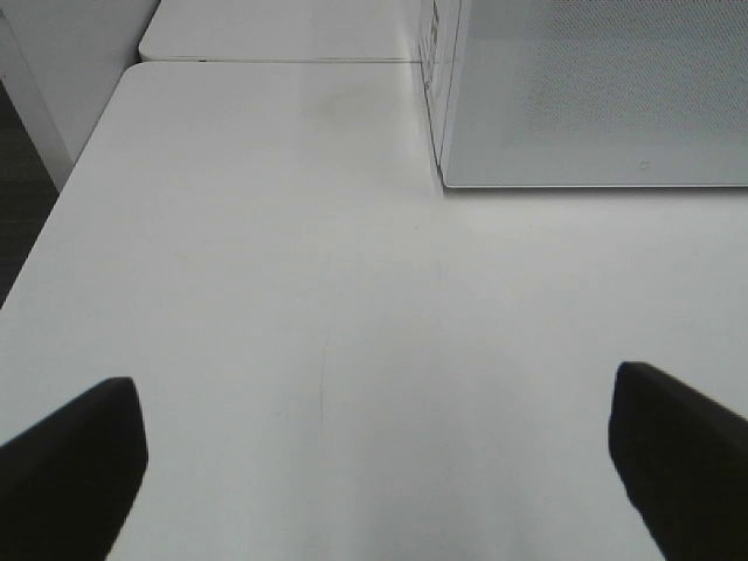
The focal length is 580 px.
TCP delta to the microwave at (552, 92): 0.146 m to the right, 0.030 m up, 0.366 m forward
